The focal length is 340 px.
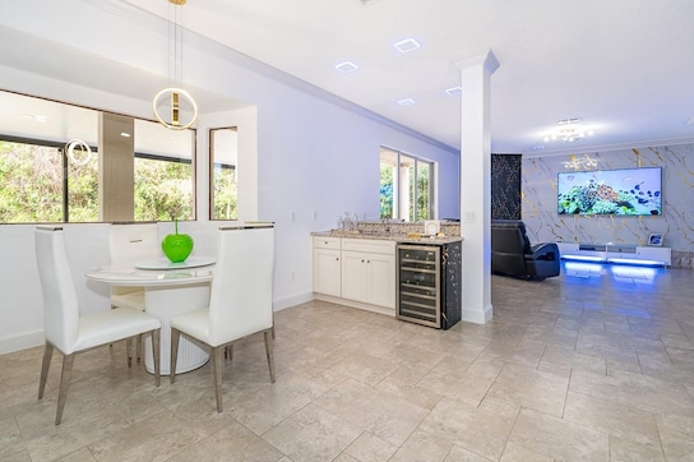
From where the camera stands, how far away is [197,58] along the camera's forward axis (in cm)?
324

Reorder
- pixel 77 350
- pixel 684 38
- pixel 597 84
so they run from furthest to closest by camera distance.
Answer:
pixel 597 84 → pixel 684 38 → pixel 77 350

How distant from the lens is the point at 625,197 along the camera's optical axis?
28.0 feet

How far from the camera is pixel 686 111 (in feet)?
19.4

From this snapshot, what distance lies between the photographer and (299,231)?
4548 millimetres

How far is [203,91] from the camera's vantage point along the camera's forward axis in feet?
11.2

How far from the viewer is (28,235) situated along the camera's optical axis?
2.88 metres

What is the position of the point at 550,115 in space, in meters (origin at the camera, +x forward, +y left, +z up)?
(6.12, -3.50, 2.02)

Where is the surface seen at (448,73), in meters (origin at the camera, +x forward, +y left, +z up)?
(4.20, -1.22, 1.93)

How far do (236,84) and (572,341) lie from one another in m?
4.23

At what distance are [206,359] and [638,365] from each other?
11.1 ft

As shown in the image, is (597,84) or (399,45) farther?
(597,84)

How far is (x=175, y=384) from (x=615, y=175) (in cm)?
1014

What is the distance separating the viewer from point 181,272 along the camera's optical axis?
233 centimetres

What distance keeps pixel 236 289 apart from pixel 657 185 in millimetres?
9922

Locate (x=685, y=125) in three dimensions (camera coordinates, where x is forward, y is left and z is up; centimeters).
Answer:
(679, -631, 199)

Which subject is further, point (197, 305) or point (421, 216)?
point (421, 216)

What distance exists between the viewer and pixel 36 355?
9.01ft

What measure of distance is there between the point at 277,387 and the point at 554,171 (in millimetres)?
9615

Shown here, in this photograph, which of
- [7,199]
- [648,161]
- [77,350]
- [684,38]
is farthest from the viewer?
[648,161]

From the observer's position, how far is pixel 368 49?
3511 mm

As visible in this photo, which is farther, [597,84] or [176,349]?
[597,84]

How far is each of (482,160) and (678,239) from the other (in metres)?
7.46
